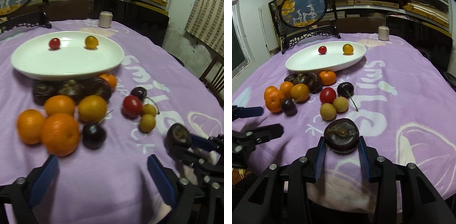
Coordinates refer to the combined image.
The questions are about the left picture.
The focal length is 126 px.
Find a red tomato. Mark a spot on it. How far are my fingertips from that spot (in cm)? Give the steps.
Where the fingertips would meet: pixel (101, 153), depth ≈ 13.1 cm
Red tomato: pixel (132, 108), depth ≈ 17.4 cm
Ahead = object depth − fingertip depth = 17.4 − 13.1 = 4.3 cm
Right of the fingertips ≈ 4.3 cm
Down from the fingertips ≈ -5.3 cm
Straight-line distance = √(ahead² + right² + down²) = √(4.3² + 4.3² + (-5.3)²) = 8.1 cm
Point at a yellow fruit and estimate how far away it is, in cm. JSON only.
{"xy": [91, 41], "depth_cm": 27.4}
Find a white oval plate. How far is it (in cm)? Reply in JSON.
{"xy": [65, 74], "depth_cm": 16.7}
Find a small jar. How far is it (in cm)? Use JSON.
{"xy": [105, 19], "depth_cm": 46.1}
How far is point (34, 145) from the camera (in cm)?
13.5
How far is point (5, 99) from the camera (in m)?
0.164
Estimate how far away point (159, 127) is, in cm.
18.3
